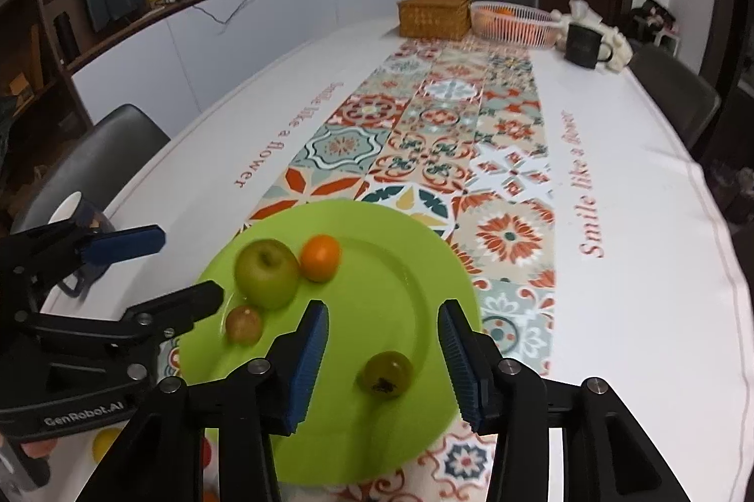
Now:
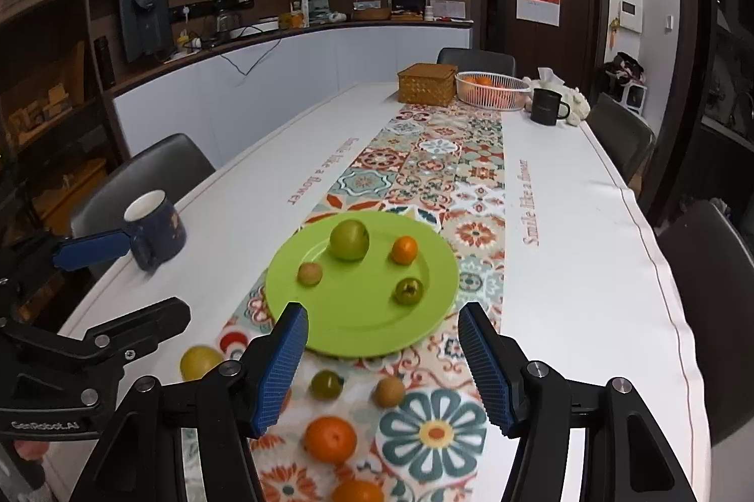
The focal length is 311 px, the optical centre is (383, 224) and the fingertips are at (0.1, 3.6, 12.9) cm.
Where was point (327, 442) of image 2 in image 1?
out of view
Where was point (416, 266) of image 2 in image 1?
[410, 308]
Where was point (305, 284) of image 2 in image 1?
[232, 341]
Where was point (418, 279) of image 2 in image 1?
[411, 337]
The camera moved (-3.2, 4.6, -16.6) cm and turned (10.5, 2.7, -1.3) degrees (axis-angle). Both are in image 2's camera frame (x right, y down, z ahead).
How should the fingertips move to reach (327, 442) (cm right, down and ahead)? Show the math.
Same point in image 1: out of view, so can't triangulate
Depth by eye ~ 18.6 cm
Right of the camera ~ -4.1 cm
Down from the camera ~ 16.1 cm
From the fingertips = (right, down, depth) - fingertips = (-4.1, 16.1, 18.6) - (0.1, 3.6, 12.9) = (-4.2, 12.5, 5.7) cm
Between the fingers? no
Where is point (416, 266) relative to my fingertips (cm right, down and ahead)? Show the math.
Same point in image 1: (410, 308)
Lens distortion: small
Without the rotation = (410, 308) rotated by (-10.5, -2.7, 1.3) degrees = (394, 373)
Disparity in y = 373 - 266 = 107 px
Pixels from centre = 373 - 224 = 149 px
Depth = (focal length * move down - pixels from centre * move ahead) / disparity = (311 * 4.6 - 149 * (-16.6)) / 107 = (1430.6 - (-2473.4)) / 107 = 3904 / 107 = 36.5 cm
Right of the camera ~ 4.0 cm
Down from the camera ~ 5.0 cm
From the fingertips = (right, down, depth) - fingertips = (4.0, 5.0, 36.5) - (0.1, 3.6, 12.9) = (3.9, 1.4, 23.6) cm
Between the fingers? no
